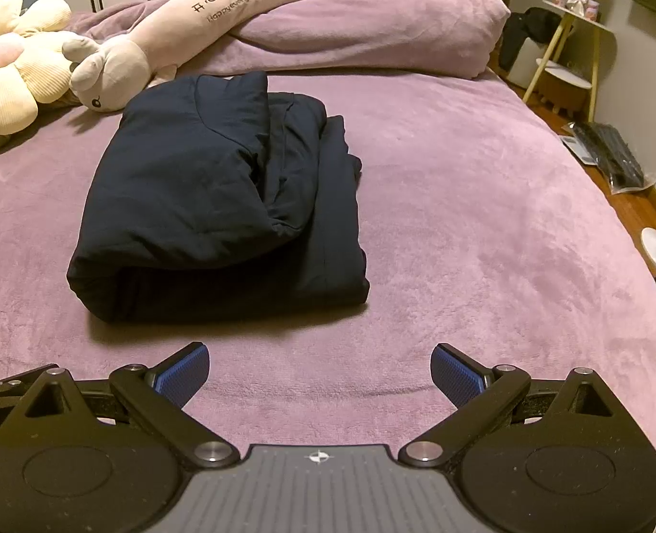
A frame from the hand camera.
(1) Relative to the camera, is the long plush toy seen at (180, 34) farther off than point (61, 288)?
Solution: Yes.
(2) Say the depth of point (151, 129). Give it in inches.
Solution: About 12.7 in.
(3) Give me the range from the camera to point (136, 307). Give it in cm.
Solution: About 27.8 cm.
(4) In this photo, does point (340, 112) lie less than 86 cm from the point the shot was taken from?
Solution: Yes.
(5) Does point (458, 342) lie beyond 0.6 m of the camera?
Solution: No.
